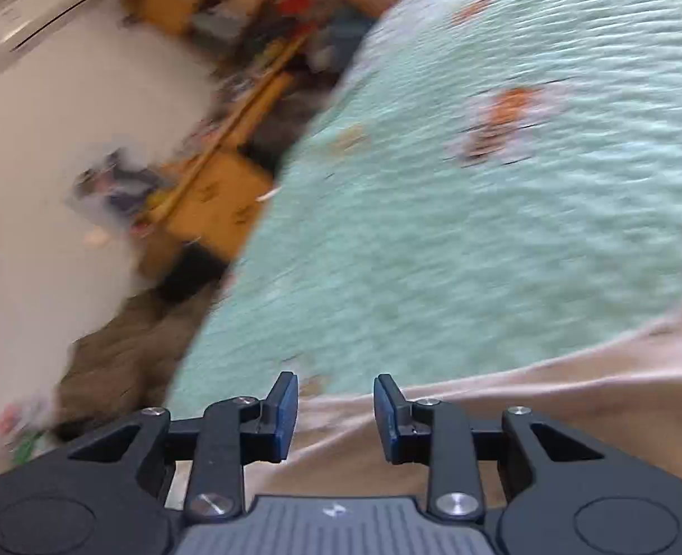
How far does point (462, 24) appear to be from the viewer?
0.543 metres

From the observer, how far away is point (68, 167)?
1.683 metres

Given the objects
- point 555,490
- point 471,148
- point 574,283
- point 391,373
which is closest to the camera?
point 555,490

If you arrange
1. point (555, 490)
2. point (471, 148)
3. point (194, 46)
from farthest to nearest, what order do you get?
point (194, 46) > point (471, 148) > point (555, 490)

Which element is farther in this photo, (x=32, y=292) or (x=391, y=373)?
(x=32, y=292)

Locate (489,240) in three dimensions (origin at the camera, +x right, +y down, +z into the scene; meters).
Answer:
(0.091, -0.023, 0.246)

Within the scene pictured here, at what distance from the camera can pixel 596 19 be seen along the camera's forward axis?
0.264 meters

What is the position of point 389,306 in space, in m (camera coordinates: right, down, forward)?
(0.035, 0.021, 0.300)

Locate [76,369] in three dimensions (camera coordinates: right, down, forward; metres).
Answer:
(-0.975, 0.337, 1.298)

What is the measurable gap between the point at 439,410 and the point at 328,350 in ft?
0.807

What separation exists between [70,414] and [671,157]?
1551mm

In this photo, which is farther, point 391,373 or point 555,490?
point 391,373

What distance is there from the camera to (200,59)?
2340 millimetres

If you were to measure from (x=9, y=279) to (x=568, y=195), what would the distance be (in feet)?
6.417

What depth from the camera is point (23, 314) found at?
1.397 metres

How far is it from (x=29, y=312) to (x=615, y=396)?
1.931 m

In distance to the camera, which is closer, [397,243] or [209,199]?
[397,243]

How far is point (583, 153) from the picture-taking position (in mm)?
213

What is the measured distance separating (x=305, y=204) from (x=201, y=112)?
6.558 feet

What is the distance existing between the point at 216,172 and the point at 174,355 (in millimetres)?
743

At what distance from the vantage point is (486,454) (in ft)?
0.283

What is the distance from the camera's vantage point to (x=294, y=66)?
2175 millimetres

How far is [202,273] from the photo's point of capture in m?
1.336
